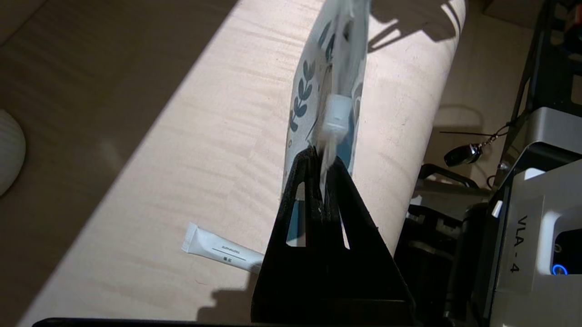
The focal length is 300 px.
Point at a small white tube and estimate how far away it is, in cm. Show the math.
Pixel: (222, 251)
Endpoints: (185, 235), (255, 266)
Span in pixels = √((255 - 185)² + (266 - 235)²) = 77 px
Actual span ≈ 5.1 cm
Distance from the camera = focal length × actual span / span in pixels = 300 × 5.1 / 77 = 19.9 cm
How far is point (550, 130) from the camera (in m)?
0.353
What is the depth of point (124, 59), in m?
0.245
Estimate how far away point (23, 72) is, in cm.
23.4
